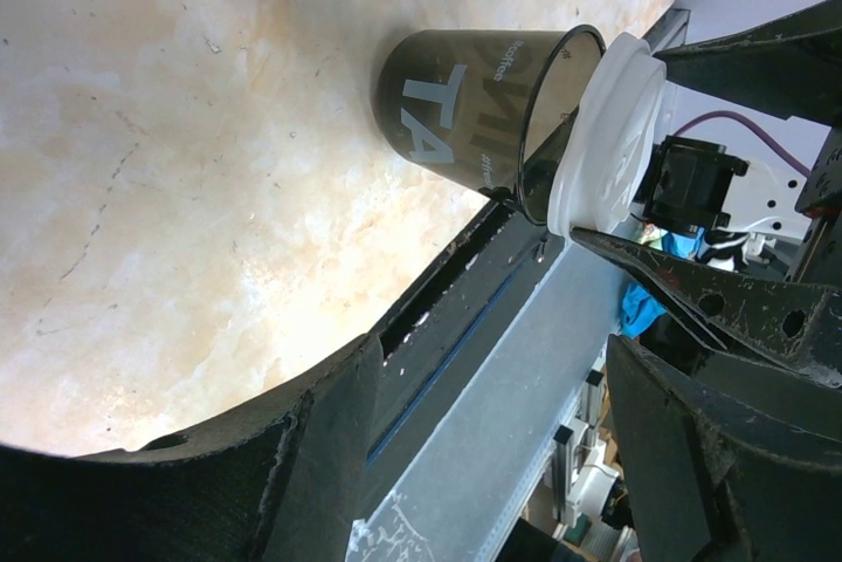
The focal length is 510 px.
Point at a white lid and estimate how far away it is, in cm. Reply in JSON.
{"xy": [609, 145], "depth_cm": 19.2}
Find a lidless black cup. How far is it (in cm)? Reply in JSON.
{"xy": [478, 94], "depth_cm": 20.3}
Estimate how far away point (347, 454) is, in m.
0.115
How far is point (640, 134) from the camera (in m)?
0.215
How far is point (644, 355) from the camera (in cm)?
12.2
